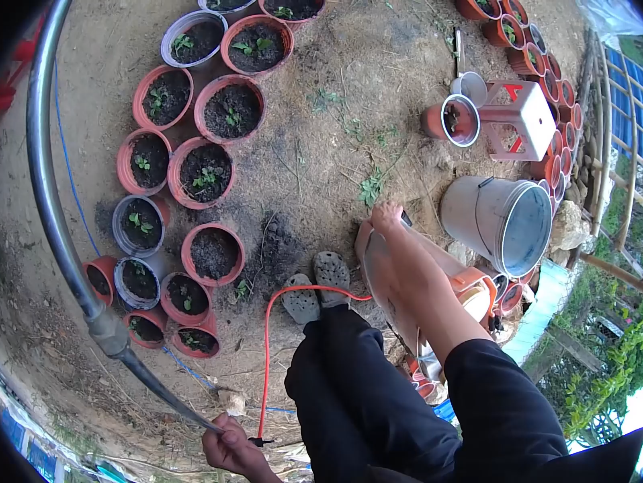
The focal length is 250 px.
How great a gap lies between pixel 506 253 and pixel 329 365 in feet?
2.535

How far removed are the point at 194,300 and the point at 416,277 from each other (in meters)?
0.615

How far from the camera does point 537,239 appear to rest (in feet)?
2.067

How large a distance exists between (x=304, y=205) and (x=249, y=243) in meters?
0.207

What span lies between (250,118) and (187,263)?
0.406 metres

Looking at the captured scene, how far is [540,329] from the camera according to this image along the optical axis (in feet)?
4.113

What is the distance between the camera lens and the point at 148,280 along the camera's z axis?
59.9 cm

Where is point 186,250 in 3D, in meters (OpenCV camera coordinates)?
(-0.358, 0.021, 0.584)

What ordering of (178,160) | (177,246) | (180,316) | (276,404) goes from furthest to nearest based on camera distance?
(276,404), (177,246), (180,316), (178,160)

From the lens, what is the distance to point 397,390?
350 millimetres

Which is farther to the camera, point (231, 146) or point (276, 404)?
point (276, 404)

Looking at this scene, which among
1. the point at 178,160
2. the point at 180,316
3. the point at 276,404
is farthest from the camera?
the point at 276,404

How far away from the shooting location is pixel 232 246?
0.673 metres

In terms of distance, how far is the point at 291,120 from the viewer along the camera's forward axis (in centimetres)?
65.6

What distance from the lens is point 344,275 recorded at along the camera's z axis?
2.699 feet

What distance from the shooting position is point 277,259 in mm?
793

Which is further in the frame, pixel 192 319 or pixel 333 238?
pixel 333 238

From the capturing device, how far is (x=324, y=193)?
765mm

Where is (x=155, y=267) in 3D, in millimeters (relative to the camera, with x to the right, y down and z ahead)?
(-486, 71, 602)

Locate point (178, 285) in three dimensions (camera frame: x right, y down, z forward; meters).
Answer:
(-0.430, 0.128, 0.643)

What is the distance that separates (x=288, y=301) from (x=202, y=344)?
345mm

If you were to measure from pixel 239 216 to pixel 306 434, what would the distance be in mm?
607
